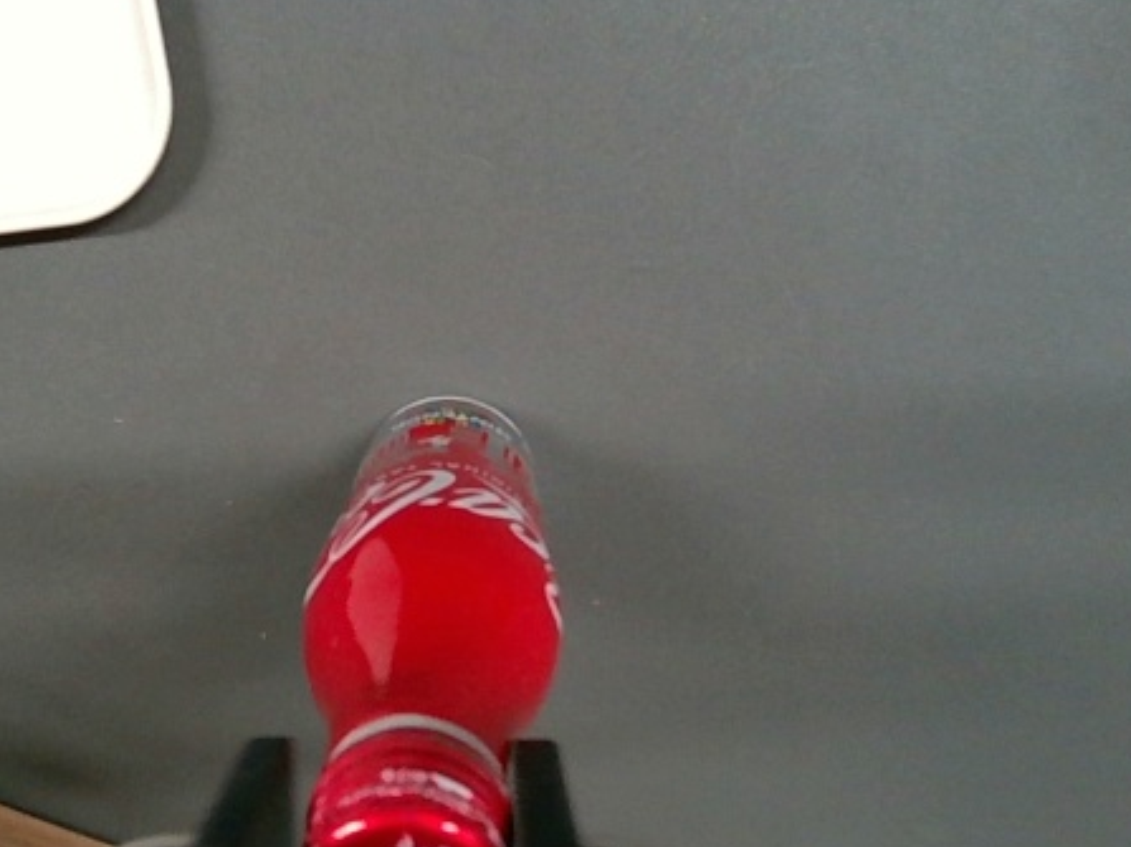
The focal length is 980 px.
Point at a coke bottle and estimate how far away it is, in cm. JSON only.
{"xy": [428, 603], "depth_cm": 17.0}
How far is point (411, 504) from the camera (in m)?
0.19
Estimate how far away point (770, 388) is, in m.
0.29
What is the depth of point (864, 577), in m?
0.31
